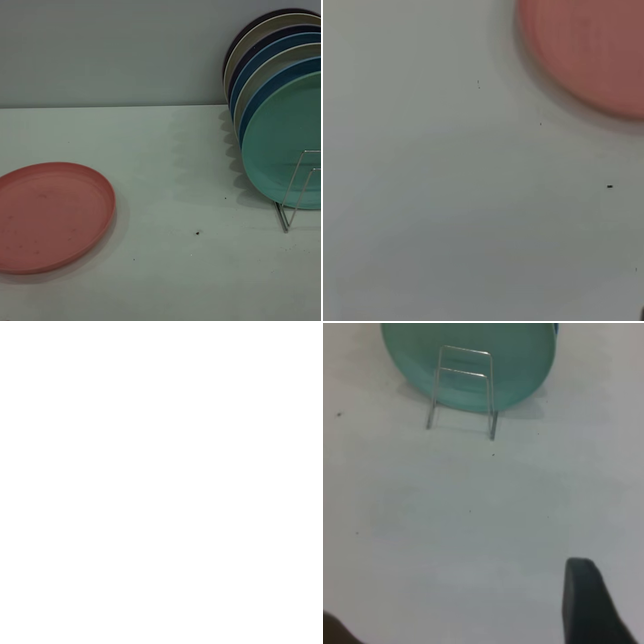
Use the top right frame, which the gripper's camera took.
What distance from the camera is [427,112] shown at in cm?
50.5

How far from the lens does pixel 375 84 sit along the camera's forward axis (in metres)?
0.518

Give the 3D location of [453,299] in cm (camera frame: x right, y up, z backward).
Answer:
(-1.8, -8.5, -43.8)

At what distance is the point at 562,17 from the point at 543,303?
21.6 centimetres

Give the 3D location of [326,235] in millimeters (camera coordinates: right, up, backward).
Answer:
(-100, -48, -463)

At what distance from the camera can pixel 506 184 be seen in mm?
474

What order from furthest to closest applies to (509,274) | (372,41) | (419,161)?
(372,41) → (419,161) → (509,274)

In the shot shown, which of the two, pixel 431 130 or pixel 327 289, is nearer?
pixel 327 289

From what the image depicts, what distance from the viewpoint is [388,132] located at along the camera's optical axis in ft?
1.635

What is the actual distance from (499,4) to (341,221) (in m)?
0.204

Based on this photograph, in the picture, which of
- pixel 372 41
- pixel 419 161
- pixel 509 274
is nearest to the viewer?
pixel 509 274

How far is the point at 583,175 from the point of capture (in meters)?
0.474

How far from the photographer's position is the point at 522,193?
47.1 cm

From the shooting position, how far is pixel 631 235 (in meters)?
0.452

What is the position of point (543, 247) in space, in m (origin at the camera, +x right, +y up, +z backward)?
(0.037, -0.055, -0.451)

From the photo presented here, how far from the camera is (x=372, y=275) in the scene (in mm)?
449

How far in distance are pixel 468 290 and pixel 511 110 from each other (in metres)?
0.134

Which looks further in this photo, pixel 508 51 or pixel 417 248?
pixel 508 51

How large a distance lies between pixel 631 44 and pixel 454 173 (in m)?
0.160

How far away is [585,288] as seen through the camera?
437mm

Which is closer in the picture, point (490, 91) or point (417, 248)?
point (417, 248)

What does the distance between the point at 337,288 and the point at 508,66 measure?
196 mm

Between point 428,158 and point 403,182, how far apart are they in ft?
0.077
